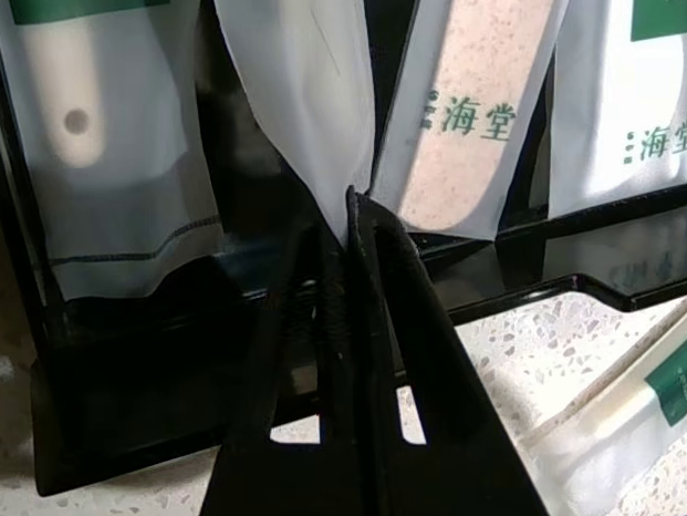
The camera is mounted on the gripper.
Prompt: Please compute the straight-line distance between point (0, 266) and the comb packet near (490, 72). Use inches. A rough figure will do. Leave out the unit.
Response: 5

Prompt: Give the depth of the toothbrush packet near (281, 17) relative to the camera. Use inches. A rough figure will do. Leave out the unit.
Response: 5

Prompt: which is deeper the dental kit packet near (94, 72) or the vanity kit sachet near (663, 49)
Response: vanity kit sachet

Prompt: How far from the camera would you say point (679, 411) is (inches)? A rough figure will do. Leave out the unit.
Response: 10

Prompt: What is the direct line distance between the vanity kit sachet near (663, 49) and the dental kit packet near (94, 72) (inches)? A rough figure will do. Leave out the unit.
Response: 5

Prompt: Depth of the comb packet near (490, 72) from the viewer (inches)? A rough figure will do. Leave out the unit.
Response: 7

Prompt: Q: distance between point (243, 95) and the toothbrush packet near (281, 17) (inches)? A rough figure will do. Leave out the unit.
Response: 1

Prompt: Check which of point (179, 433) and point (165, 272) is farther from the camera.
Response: point (165, 272)

